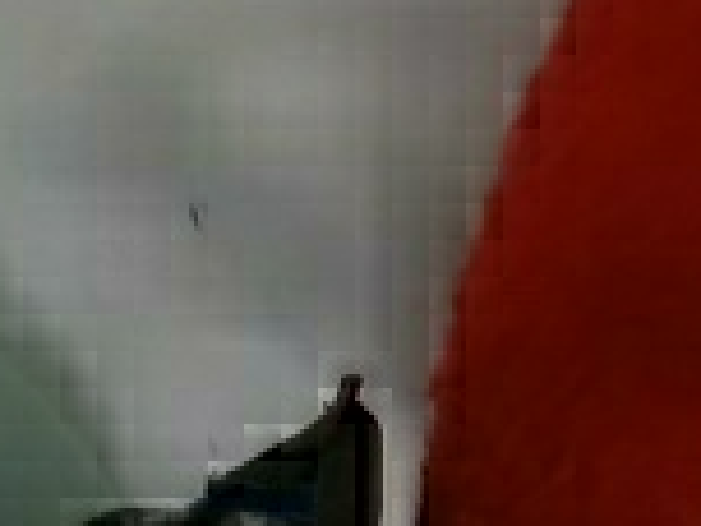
In this image, the depth of point <431, 39> is roughly 18.4 cm.
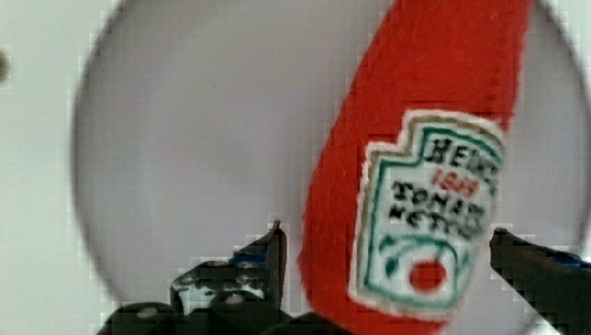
In this image, the depth of the pale lilac-grey plate at <195, 140> is roughly 20.5 cm.
